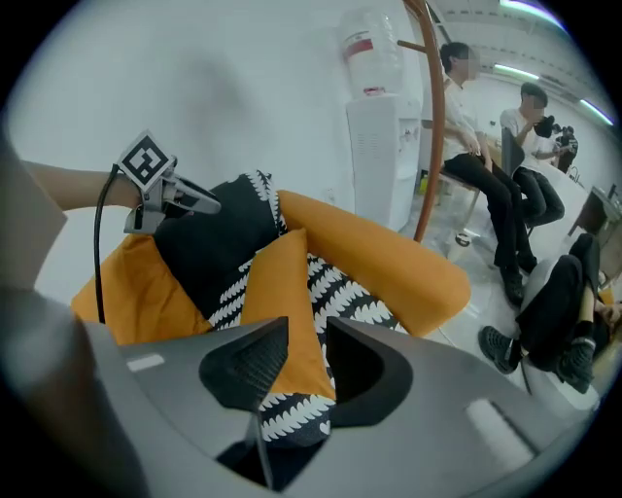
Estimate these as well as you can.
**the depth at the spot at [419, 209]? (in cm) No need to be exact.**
About 112 cm

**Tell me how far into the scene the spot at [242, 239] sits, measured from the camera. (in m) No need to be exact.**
About 0.49 m

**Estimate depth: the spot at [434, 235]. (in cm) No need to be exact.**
About 89 cm

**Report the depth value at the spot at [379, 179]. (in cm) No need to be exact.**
About 70 cm

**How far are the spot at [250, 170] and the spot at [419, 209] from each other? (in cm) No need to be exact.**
About 136 cm

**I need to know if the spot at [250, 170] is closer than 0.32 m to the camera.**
Nope

